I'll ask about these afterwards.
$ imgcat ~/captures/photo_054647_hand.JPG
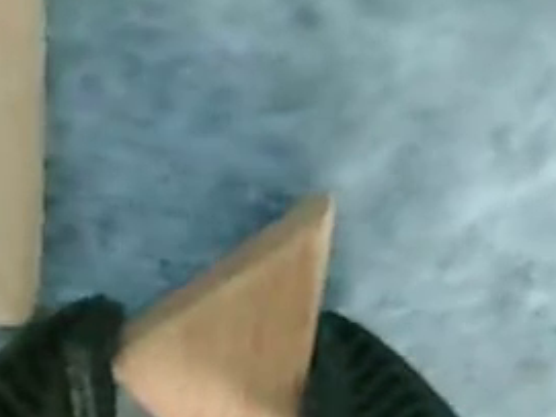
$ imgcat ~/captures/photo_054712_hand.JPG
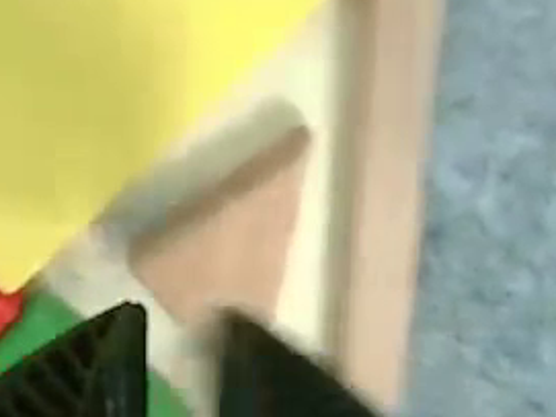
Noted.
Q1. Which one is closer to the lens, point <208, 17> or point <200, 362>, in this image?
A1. Point <208, 17> is closer to the camera.

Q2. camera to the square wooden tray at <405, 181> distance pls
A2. It's about 13.8 centimeters away.

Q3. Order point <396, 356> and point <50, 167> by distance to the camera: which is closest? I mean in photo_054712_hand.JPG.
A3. Point <50, 167> is nearer the lens.

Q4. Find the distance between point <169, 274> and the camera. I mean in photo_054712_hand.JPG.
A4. Approximately 14.5 centimeters.

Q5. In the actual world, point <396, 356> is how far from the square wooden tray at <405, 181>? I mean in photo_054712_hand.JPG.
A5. About 3.1 centimeters apart.

